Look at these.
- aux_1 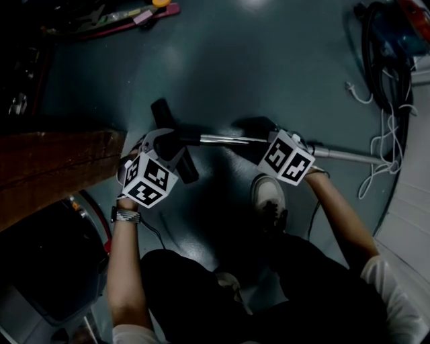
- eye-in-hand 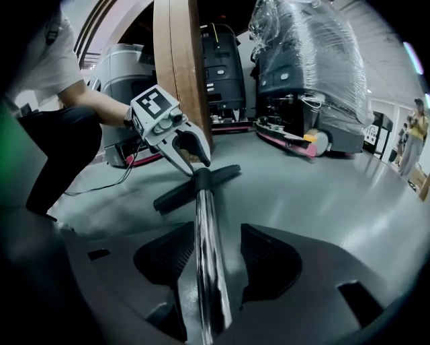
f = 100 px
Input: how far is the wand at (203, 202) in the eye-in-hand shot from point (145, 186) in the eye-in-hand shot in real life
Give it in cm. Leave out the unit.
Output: 29.3
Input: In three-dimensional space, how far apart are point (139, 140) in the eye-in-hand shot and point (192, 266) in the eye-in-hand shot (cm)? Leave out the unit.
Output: 55.4
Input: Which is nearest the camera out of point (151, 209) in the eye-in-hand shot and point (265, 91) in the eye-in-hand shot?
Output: point (151, 209) in the eye-in-hand shot
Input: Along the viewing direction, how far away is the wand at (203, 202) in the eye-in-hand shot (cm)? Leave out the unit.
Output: 14.6
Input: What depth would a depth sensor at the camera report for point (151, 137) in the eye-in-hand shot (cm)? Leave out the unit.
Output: 17.2
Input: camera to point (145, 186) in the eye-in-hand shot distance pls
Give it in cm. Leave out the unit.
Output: 31.9
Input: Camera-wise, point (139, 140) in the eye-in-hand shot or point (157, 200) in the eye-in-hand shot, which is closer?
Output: point (157, 200) in the eye-in-hand shot
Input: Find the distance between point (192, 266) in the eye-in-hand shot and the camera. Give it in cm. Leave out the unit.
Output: 12.7
